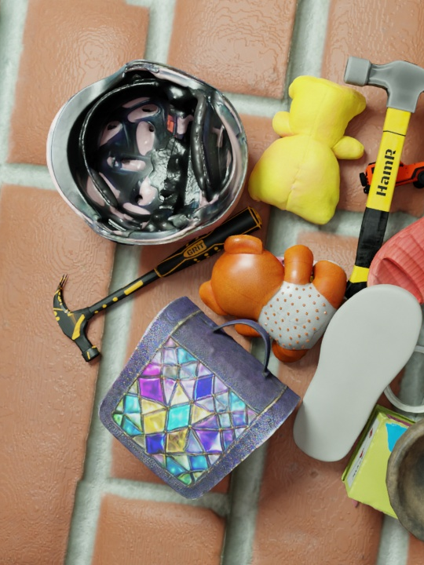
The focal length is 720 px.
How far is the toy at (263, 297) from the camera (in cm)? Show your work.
Edges: (218, 257), (328, 325)
Actual span ≈ 17.2 cm
Span in the image = √((328 − 218)² + (325 − 257)²) = 129 px
Distance from the camera = focal length × actual span / span in the image = 720 × 17.2 / 129 = 96.0 cm
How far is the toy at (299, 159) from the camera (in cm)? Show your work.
Edges: (337, 83), (285, 211)
Actual span ≈ 18.7 cm
Span in the image = √((337 − 285)² + (211 − 83)²) = 138 px
Distance from the camera = focal length × actual span / span in the image = 720 × 18.7 / 138 = 97.6 cm
